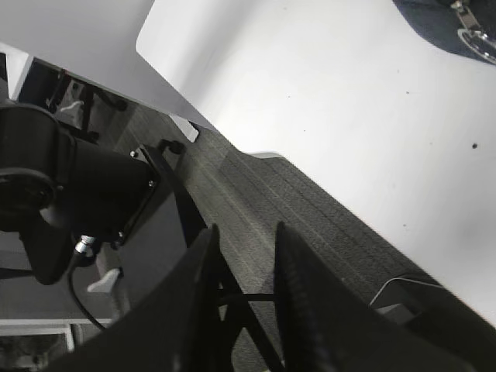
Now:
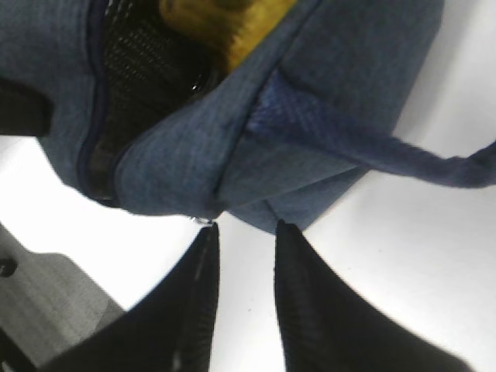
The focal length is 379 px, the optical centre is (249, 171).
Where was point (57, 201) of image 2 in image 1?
[273, 103]
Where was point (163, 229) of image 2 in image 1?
[403, 116]
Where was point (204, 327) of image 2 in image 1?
on the gripper
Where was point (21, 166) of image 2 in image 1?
[237, 75]
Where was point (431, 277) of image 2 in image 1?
out of view
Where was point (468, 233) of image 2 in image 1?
out of view
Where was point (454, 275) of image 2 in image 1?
out of view
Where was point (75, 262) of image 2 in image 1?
[290, 159]
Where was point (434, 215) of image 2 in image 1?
out of view
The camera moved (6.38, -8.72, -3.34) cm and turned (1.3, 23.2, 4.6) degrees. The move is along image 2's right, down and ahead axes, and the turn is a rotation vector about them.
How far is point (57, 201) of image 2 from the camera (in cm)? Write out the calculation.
Match in image 1: (273, 103)
Lens distortion: small
Without the rotation = (273, 103) rotated by (-1.3, -23.2, -4.6) degrees = (109, 113)
Shift in y = 113 - 201 = -88 px
Pixels from centre = 113 - 171 = -58 px
Depth = (focal length × move down - pixels from centre × move ahead) / shift = (379 × (-8.72) - (-58) × (-3.34)) / (-88) = (-3304.88 - 193.72) / (-88) = -3498.6 / (-88) = 39.8 cm
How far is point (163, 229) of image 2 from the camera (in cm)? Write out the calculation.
Match in image 1: (403, 116)
Lens distortion: small
Without the rotation = (403, 116) rotated by (-1.3, -23.2, -4.6) degrees = (238, 123)
Shift in y = 123 - 229 = -106 px
Pixels from centre = 123 - 171 = -48 px
Depth = (focal length × move down - pixels from centre × move ahead) / shift = (379 × (-8.72) - (-48) × (-3.34)) / (-106) = (-3304.88 - 160.32) / (-106) = -3465.2 / (-106) = 32.7 cm
